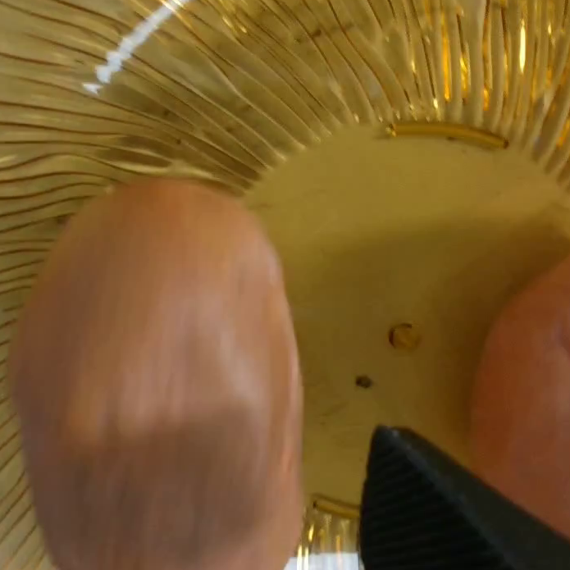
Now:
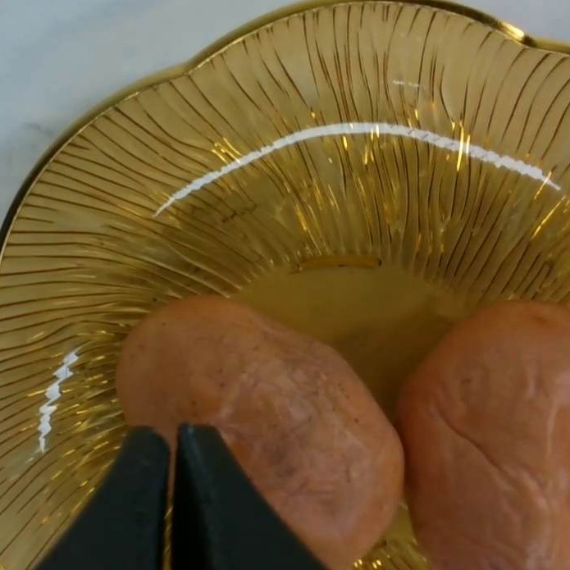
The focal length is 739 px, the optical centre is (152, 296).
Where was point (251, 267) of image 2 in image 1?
[324, 119]
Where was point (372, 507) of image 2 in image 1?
hidden
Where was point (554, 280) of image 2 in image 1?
out of view
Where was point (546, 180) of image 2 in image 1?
out of view
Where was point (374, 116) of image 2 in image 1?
out of view
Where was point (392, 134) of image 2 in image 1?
out of view
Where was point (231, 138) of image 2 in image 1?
out of view
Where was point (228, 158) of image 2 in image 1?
out of view
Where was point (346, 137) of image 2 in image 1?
out of view
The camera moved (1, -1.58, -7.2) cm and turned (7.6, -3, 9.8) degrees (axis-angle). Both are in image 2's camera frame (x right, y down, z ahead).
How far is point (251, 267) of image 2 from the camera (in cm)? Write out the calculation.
Same point in image 1: (324, 119)
Lens distortion: small
With the camera's turn undone = (324, 119) rotated by (-7.6, 3, -9.8) degrees = (336, 189)
Shift in x = 336 − 251 = 85 px
Pixels from centre = 336 − 152 = 184 px
Depth = (focal length × move right − pixels from centre × move ahead) ÷ shift = (739 × 1 − 184 × (-7.2)) ÷ 85 = (739 − (-1324.8)) ÷ 85 = 2063.8 ÷ 85 = 24.3 cm
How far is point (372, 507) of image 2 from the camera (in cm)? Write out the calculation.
Same point in image 1: hidden, so can't triangulate
Depth ≈ 19.7 cm
